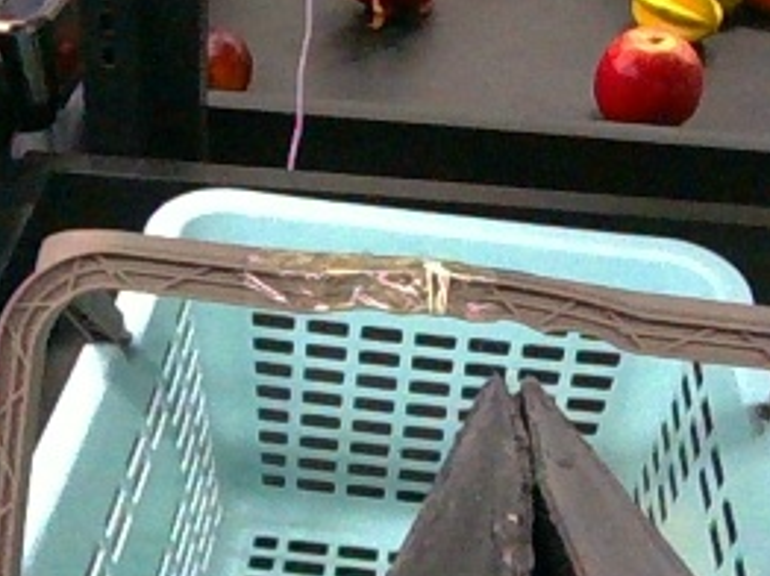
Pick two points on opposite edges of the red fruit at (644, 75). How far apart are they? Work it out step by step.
Real size ~ 9.3 cm
Edges: (598, 72), (703, 79)
Apparent size = sqrt((703 - 598)**2 + (79 - 72)**2) = 105 px
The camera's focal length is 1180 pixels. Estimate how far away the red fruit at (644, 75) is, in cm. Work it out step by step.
Distance from the camera = focal length * real size / apparent size = 1180 * 9.3 / 105 = 104.5 cm
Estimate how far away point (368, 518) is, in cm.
66.6
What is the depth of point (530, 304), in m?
0.35
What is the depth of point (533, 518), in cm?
8.0
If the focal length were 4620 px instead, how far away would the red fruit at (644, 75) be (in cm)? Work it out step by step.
Distance from the camera = focal length * real size / apparent size = 4620 * 9.3 / 105 = 409.2 cm
